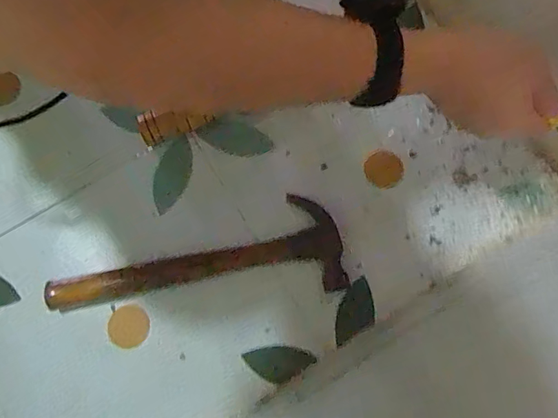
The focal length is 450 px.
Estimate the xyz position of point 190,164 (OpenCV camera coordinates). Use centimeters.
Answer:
(-9.1, -4.6, 46.5)

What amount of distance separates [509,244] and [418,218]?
90mm

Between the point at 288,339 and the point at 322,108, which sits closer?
the point at 288,339

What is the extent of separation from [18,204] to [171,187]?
0.173m

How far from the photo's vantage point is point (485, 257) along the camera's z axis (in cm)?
44.5

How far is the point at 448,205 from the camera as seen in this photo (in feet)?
1.508

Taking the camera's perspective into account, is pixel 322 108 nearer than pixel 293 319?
No

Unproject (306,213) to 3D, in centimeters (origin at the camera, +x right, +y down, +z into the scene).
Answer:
(2.8, 0.5, 45.9)

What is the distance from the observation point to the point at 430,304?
436 mm

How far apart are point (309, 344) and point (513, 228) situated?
9.12 inches

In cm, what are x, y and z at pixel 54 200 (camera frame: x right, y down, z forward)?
(-22.6, -0.9, 45.1)

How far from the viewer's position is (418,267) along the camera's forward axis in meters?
0.446

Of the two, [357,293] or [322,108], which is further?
[322,108]

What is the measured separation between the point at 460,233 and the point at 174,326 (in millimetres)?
296

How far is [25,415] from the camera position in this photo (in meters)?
0.416

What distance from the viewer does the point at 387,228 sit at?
1.497 ft

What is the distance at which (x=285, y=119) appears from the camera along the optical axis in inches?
18.95

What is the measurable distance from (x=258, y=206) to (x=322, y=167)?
0.079 metres

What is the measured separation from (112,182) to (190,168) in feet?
0.277

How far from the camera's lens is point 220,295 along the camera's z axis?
45.1cm

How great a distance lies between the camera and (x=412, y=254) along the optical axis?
450 millimetres
